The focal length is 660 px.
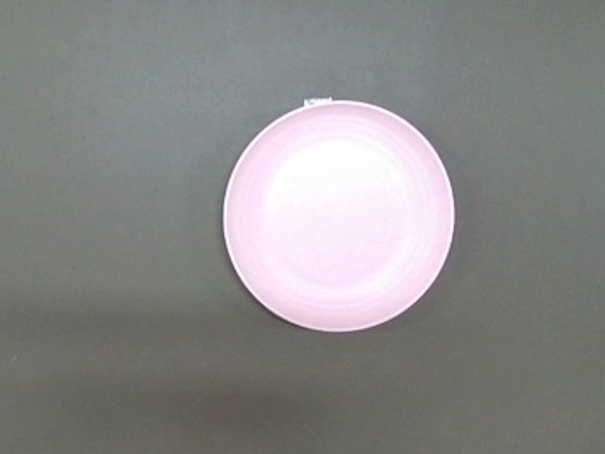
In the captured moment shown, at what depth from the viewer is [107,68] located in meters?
0.556

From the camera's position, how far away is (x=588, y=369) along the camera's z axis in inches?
24.80

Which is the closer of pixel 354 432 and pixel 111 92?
pixel 111 92

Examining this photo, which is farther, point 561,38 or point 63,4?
point 561,38

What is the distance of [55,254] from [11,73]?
0.530ft

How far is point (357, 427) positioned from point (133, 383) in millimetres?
207

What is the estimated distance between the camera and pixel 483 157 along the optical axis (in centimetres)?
60.6

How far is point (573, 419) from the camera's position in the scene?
63.1 cm

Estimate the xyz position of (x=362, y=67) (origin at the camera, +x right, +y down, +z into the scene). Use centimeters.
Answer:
(5.1, -13.9, 58.6)

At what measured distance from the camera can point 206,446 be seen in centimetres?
58.9

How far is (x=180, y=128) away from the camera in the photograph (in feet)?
1.866

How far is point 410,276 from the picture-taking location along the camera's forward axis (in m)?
0.590

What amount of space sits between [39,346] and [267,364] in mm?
205

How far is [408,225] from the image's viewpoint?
0.596 metres

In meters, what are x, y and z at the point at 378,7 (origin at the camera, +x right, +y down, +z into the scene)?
(0.064, -0.190, 0.584)

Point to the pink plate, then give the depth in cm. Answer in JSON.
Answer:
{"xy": [339, 216], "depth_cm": 58.9}

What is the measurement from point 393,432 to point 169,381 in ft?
0.685
